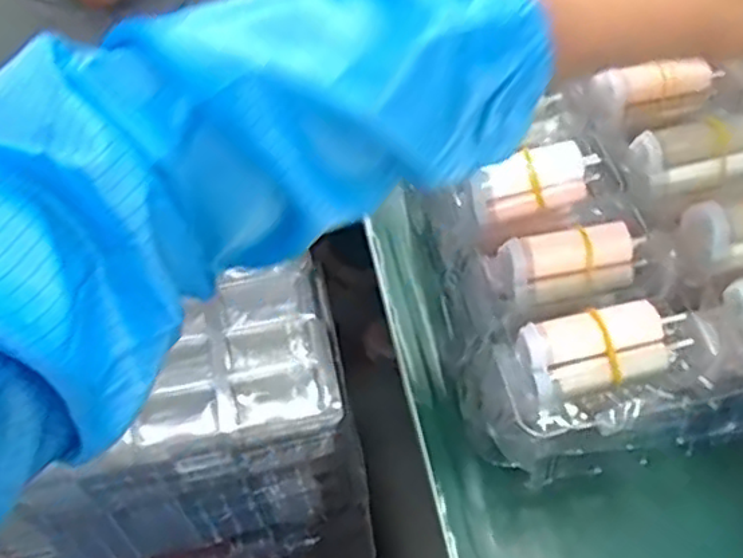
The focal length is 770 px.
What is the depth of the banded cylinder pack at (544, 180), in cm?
40.4
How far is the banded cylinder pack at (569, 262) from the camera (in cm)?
37.6
